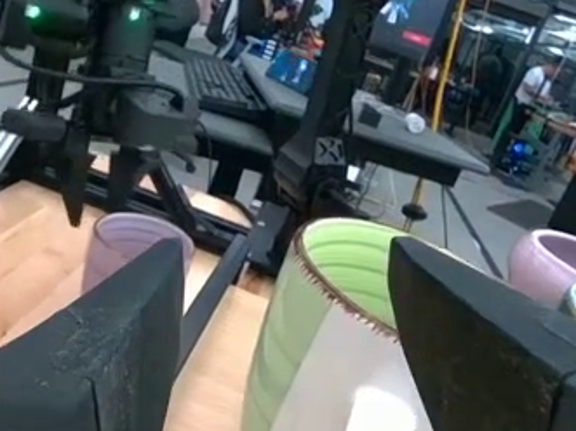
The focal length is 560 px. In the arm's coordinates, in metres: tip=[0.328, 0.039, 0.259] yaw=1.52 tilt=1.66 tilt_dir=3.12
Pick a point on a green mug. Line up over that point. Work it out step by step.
Green mug: pixel (334, 412)
Where the gripper would land: below the image
Gap right in the image ≈ 0.034 m
Gap up in the image ≈ 0.027 m
Image right, in the arm's axes = (cos(yaw), sin(yaw)) = (cos(1.52), sin(1.52)) = (0.051, 0.999)
Image up, in the arm's axes = (-sin(yaw), cos(yaw)) = (-0.999, 0.051)
Move = gap right × image right + gap up × image up = 0.034 × (0.051, 0.999) + 0.027 × (-0.999, 0.051) = (-0.025, 0.035) m
Goal = tip + move = (0.328, 0.039) + (-0.025, 0.035) = (0.303, 0.074) m
Distance to move = √((-0.025)² + 0.035²) = 0.043 m
Lined up already (within 0.02 m)? 0.043 ≥ 0.02, so no
